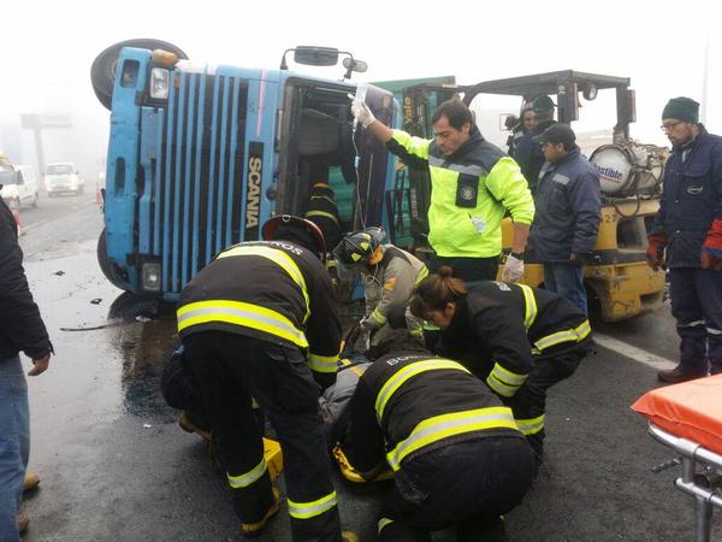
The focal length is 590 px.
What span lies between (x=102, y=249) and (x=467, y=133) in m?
3.91

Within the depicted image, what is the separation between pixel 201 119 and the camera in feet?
15.5

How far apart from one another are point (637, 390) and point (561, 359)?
1383 millimetres

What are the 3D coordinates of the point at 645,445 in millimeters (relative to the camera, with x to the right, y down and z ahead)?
(1539, 940, 3205)

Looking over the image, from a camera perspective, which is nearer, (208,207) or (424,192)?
(208,207)

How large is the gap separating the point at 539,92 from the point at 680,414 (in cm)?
508

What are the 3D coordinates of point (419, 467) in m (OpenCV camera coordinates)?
(0.21, 0.71, 2.12)

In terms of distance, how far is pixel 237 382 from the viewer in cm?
232

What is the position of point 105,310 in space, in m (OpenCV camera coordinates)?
(-2.65, 0.41, 6.15)

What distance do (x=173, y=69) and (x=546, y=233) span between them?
10.5 feet

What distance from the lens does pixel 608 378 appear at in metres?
4.15

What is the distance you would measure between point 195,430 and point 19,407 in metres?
0.98

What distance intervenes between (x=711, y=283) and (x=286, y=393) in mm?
3019

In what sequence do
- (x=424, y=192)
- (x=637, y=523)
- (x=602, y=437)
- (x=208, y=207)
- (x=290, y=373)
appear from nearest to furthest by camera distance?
1. (x=290, y=373)
2. (x=637, y=523)
3. (x=602, y=437)
4. (x=208, y=207)
5. (x=424, y=192)

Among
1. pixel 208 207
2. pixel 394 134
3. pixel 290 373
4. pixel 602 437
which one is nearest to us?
pixel 290 373

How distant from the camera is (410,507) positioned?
220 centimetres

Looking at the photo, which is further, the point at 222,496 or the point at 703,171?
the point at 703,171

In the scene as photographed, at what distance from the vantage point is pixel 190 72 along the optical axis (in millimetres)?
4730

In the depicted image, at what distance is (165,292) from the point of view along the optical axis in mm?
5027

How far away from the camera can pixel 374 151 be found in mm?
5473

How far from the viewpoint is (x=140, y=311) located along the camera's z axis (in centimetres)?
589

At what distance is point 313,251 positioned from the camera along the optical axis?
2.67 m

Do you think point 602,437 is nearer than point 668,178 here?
Yes
